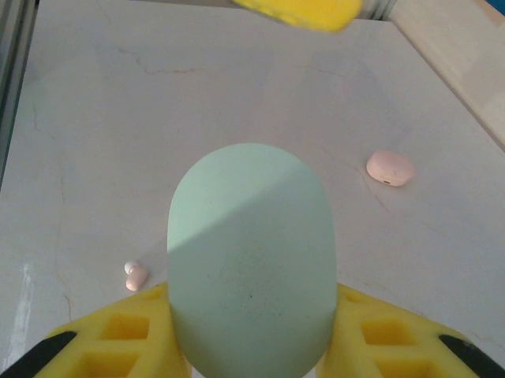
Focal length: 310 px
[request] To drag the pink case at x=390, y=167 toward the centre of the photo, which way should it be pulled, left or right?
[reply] left
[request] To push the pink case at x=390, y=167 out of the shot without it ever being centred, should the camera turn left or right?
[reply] left
